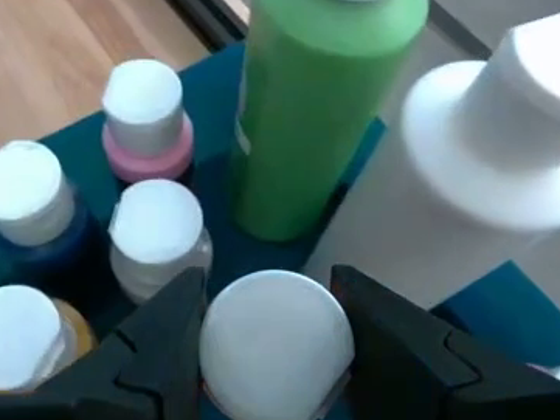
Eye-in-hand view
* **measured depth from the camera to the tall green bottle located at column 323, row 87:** 147 millimeters
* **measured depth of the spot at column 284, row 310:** 89 millimeters
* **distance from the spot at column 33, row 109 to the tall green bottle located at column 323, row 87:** 191 millimeters
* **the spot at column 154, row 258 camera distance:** 138 millimeters
